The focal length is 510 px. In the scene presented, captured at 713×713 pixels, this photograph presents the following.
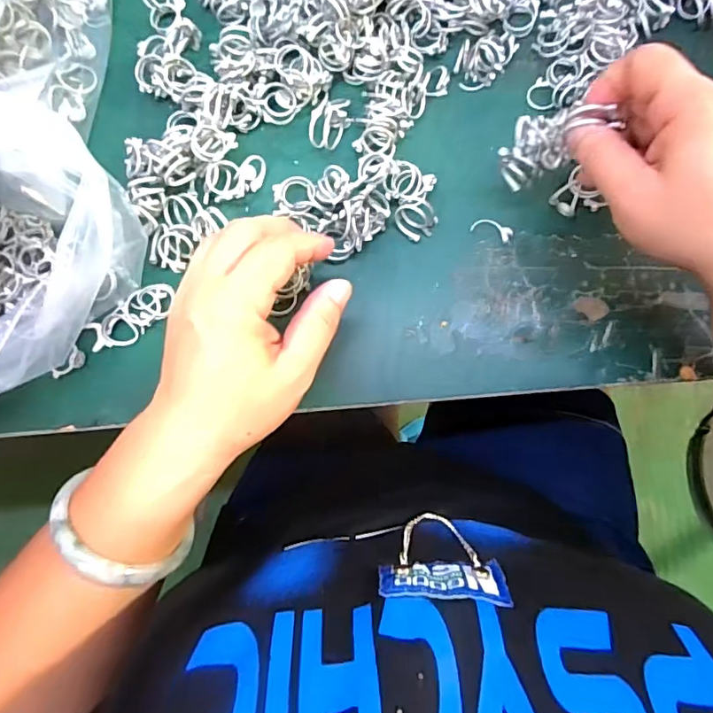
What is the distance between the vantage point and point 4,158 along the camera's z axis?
0.265 meters

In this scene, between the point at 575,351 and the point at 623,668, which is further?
the point at 575,351

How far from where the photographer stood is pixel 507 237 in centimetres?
32.1

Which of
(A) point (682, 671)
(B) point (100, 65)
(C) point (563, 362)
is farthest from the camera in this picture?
(B) point (100, 65)

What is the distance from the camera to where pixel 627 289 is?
31.5 centimetres

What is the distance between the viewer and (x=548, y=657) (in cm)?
19.6

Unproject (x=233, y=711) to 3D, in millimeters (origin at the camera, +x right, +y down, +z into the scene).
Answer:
(-39, 112, 183)

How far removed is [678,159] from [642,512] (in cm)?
92.9

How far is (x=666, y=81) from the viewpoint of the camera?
203mm

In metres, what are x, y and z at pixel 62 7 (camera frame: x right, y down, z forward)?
(-0.209, -0.250, 0.337)

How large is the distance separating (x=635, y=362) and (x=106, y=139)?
0.382m

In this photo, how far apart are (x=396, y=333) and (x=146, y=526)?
0.561 feet

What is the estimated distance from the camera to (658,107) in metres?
0.208

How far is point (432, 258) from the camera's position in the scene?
12.74 inches

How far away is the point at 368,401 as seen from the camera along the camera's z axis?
12.66 inches

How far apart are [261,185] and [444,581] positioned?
0.833 ft

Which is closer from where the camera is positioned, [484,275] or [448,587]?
[448,587]

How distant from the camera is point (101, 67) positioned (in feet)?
1.137

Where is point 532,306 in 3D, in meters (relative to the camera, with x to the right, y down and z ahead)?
(0.111, -0.034, 0.317)

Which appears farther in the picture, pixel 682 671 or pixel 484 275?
pixel 484 275

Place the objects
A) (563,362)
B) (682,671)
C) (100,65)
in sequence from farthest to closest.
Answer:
(100,65) > (563,362) > (682,671)

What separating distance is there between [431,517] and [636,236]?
0.569ft

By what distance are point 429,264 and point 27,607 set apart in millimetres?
269
